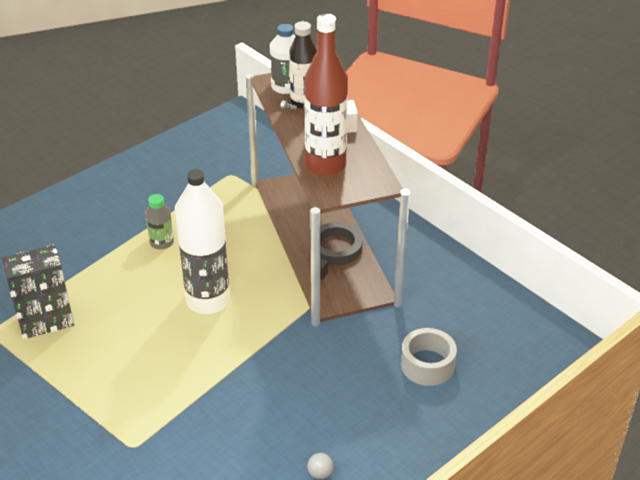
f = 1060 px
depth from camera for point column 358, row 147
200 centimeters
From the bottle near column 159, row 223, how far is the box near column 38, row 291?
31 centimeters
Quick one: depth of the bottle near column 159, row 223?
216 centimeters
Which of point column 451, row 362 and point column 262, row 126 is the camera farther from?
point column 262, row 126
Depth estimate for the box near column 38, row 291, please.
196 centimeters
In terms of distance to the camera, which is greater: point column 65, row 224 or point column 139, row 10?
point column 139, row 10
